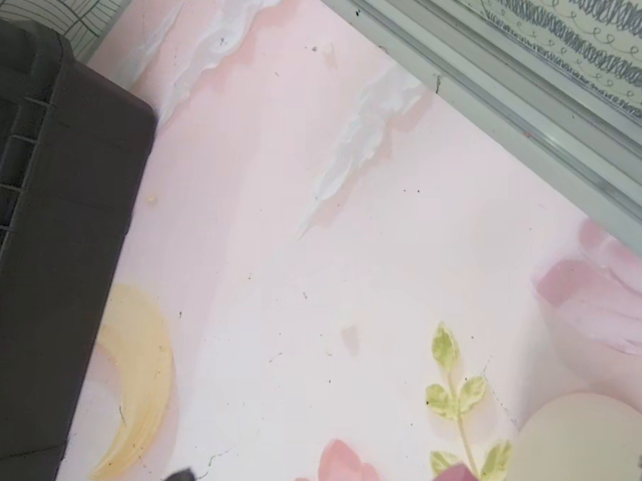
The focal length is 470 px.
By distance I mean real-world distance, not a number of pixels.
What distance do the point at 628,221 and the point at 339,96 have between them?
228mm

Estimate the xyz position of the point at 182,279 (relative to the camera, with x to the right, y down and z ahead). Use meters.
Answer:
(-0.109, 0.029, 0.423)

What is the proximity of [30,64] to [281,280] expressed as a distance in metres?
0.220

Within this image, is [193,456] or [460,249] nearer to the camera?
[460,249]

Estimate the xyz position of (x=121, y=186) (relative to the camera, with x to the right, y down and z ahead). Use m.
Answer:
(-0.165, -0.045, 0.449)

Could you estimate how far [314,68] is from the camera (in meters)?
0.392

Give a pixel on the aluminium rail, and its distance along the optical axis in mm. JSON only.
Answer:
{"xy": [546, 109], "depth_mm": 305}

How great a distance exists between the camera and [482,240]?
0.968ft

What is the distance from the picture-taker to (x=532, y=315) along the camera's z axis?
0.270 metres

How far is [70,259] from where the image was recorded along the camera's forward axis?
0.419m

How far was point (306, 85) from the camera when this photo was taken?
0.393m

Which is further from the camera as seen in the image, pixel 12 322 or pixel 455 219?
pixel 12 322

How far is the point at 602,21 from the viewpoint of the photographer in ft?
0.760

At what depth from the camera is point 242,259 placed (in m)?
0.395

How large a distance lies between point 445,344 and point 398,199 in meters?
0.100

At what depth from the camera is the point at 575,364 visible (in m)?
0.252

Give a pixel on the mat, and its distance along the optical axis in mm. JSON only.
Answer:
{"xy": [298, 226], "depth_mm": 373}

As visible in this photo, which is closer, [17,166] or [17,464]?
[17,166]

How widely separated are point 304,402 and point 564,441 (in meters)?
0.174
